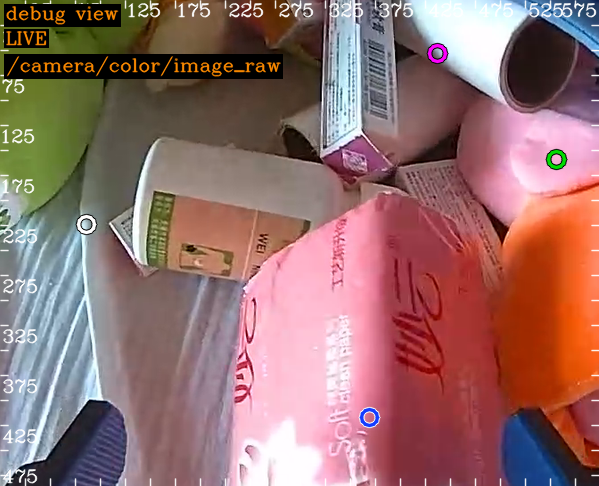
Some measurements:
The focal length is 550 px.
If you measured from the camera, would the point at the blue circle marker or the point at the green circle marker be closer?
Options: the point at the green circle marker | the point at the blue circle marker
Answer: the point at the blue circle marker
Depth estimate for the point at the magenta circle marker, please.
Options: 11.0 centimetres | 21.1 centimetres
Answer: 21.1 centimetres
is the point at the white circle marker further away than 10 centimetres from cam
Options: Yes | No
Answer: Yes
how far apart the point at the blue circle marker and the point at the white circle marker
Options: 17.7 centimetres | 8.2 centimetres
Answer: 17.7 centimetres
